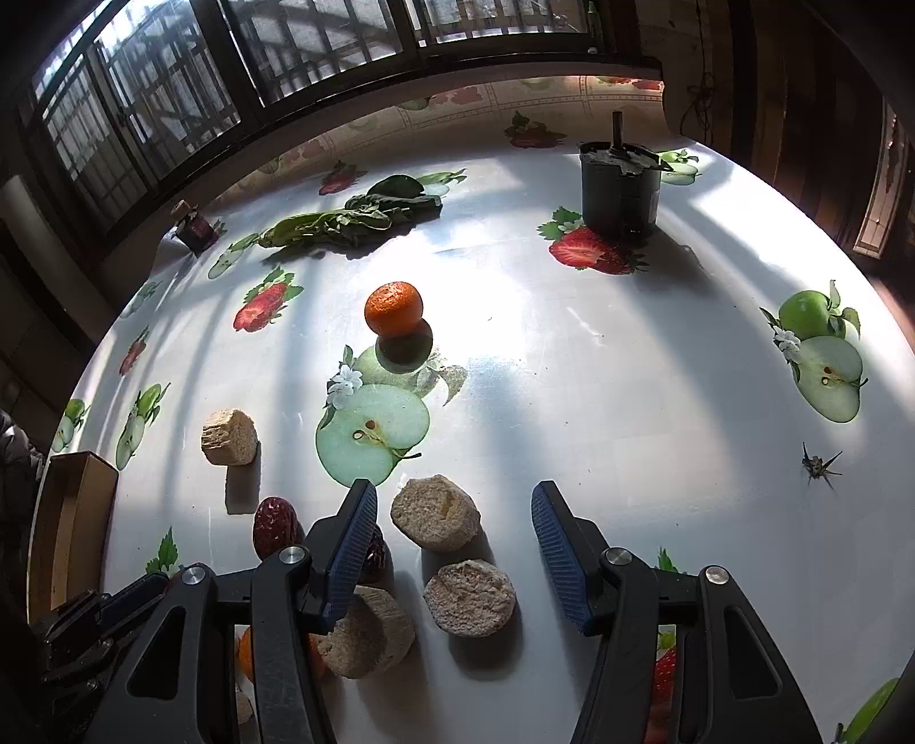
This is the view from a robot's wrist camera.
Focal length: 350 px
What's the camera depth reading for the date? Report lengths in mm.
The camera is 129 mm from the date.
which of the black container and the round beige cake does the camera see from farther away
The black container, by depth.
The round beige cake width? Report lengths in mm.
It's about 29 mm across.
